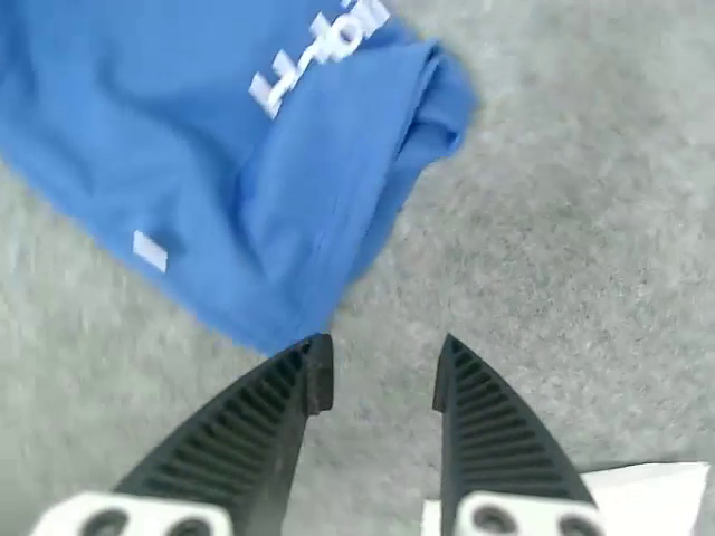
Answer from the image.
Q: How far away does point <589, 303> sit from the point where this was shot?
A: Depth: 27.5 cm.
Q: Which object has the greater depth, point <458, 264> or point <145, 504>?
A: It's point <458, 264>.
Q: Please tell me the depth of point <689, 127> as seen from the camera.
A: The camera is 26.0 cm from point <689, 127>.
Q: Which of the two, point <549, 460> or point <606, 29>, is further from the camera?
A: Point <606, 29> is deeper.
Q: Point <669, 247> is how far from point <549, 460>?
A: Around 23.4 cm, point to point.
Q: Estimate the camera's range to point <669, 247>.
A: Point <669, 247> sits about 27.6 cm away.
